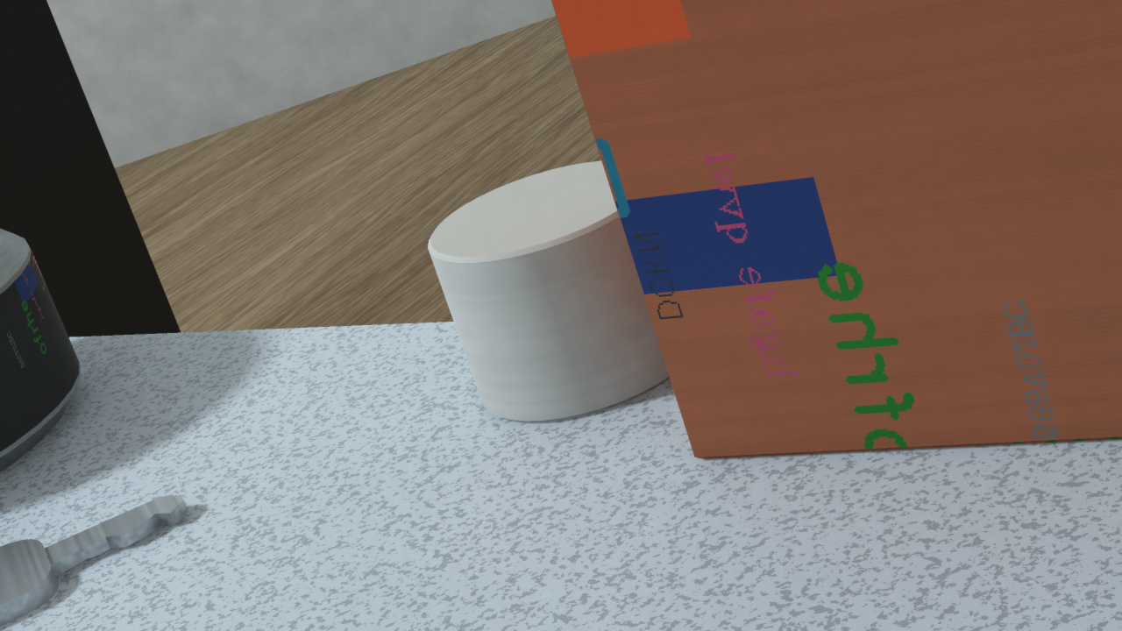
- camera depth of the cylinder at (548, 297) (cm): 32
- the spot at (408, 307) vs the spot at (422, 80) farther: spot at (422, 80)
- distance camera to the spot at (1068, 391) (cm): 27
